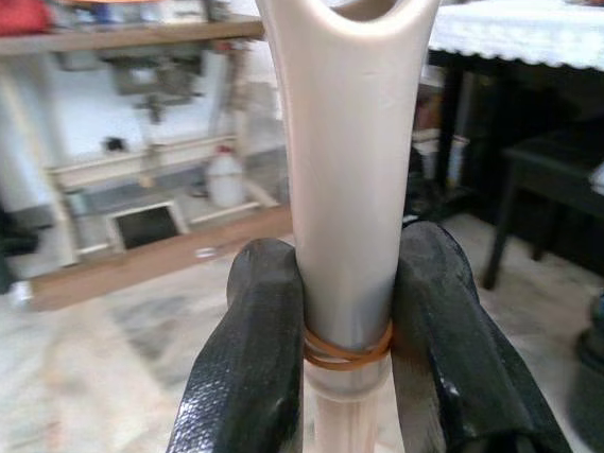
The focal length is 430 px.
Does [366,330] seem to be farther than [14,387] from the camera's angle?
No

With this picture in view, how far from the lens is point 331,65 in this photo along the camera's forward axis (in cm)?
6.1

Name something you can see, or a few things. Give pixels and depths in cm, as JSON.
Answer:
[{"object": "handle", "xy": [344, 194], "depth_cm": 7.1}]

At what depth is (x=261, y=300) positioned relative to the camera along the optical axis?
2.96 inches

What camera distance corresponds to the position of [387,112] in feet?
0.212

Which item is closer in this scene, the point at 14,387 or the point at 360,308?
the point at 360,308

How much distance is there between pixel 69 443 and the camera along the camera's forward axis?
892 mm

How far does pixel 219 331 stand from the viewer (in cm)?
7.1

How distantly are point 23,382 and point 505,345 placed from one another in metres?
1.225

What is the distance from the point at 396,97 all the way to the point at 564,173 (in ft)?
3.435

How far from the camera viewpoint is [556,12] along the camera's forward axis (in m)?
0.974

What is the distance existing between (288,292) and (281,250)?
0.59 inches

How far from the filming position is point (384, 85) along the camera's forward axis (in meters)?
0.062

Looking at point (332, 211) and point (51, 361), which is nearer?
point (332, 211)

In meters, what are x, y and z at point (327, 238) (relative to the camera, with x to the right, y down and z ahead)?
(0.004, 0.002, 0.076)

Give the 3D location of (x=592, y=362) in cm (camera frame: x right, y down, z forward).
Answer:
(57.2, 26.7, 82.0)

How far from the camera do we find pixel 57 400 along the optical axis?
3.198 ft

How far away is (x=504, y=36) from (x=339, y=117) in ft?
3.853
